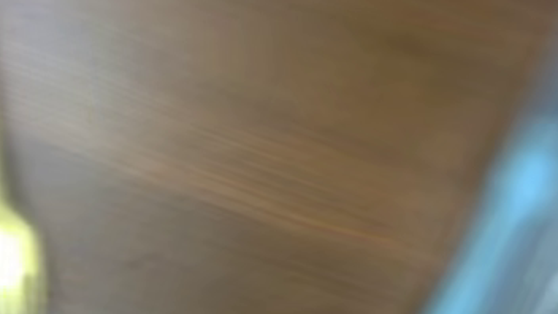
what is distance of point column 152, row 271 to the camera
Roughly 24.3 cm.
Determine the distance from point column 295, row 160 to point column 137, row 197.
Roughly 7.7 cm.
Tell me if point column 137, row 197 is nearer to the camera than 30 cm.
Yes.
